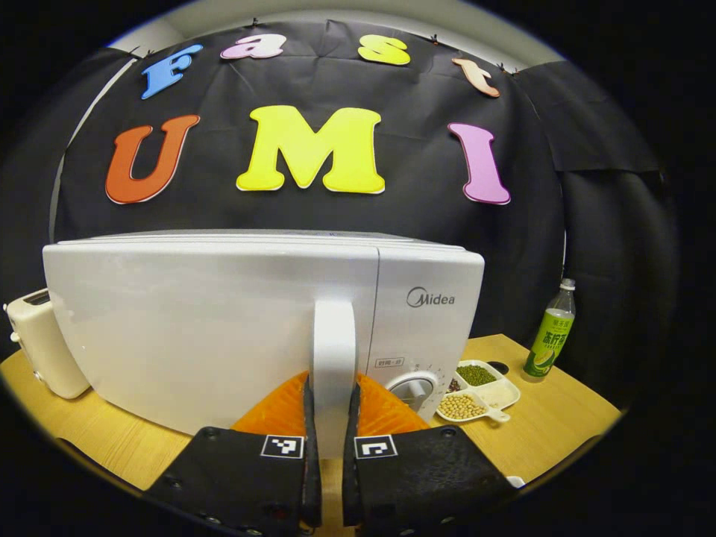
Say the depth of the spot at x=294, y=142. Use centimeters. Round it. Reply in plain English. From the lens, the spot at x=294, y=142 is about 47 centimeters away.
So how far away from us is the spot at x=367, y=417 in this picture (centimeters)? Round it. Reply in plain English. The spot at x=367, y=417 appears at a camera distance of 9 centimeters.
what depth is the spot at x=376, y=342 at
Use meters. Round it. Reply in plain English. The spot at x=376, y=342 appears at a camera distance of 0.13 meters.
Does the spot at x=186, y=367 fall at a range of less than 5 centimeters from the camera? No
